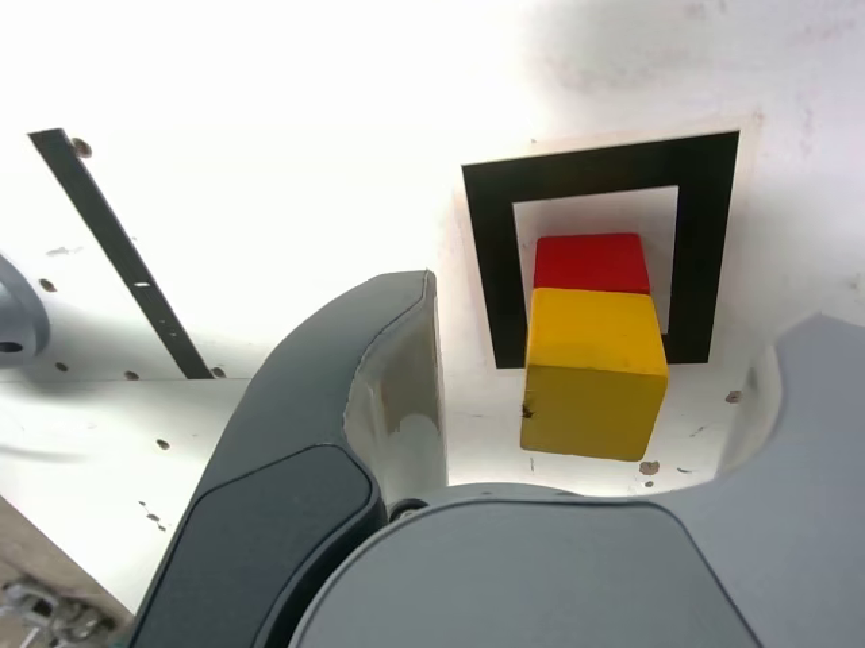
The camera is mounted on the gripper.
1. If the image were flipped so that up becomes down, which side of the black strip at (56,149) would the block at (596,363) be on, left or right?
Right
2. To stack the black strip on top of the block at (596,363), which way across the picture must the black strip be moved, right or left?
Right
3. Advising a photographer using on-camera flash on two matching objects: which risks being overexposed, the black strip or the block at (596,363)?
The block
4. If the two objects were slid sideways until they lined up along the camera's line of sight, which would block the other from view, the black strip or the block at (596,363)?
The block
